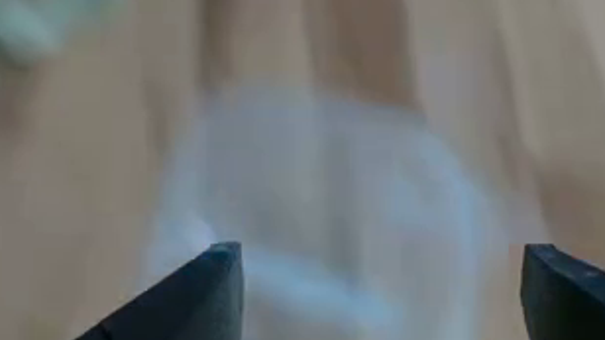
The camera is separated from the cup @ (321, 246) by 8.9in.
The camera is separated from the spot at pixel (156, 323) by 3.0in.
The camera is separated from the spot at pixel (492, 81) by 10.5in.
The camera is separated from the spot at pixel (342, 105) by 9.8in.
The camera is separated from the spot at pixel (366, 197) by 9.3in.
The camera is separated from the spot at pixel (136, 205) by 8.6in.
